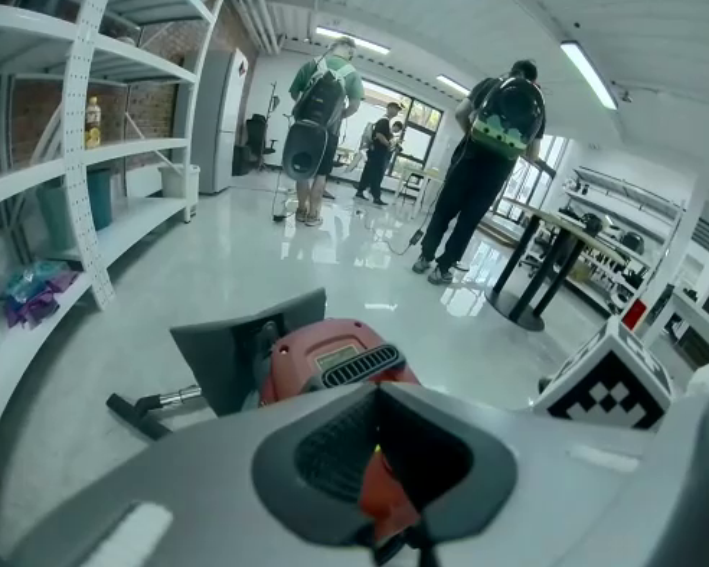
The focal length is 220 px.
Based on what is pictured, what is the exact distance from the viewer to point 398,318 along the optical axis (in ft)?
3.513

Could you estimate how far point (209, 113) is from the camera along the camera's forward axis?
5.328ft

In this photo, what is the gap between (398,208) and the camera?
3.770m

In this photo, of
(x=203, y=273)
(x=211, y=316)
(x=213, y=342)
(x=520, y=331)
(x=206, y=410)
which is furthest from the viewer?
(x=520, y=331)

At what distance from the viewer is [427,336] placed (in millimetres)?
991

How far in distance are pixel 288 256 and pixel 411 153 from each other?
489.6 cm

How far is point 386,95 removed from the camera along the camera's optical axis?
13.158 feet

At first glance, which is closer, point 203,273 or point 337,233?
point 203,273

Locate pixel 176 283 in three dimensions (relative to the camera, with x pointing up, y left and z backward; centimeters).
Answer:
(0.1, 84.5, -90.3)

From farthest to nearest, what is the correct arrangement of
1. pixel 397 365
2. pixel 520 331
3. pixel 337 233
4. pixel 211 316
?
pixel 337 233 → pixel 520 331 → pixel 211 316 → pixel 397 365

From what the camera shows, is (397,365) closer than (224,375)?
Yes

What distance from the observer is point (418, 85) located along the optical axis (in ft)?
12.570

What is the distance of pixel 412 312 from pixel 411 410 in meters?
1.112

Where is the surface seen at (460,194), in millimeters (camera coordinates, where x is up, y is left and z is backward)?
(576, -664, -1232)

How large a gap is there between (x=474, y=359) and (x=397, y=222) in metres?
2.204

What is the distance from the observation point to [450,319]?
3.787 feet

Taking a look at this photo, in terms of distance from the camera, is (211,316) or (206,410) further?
(211,316)

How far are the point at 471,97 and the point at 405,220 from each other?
2.109 meters

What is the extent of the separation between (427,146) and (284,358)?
5.948 meters

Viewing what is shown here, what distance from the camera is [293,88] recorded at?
1414 mm

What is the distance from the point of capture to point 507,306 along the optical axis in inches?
55.81

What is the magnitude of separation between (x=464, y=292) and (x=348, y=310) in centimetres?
96.0

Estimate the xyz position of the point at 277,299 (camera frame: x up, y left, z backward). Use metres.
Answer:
(-0.073, 0.358, -0.996)
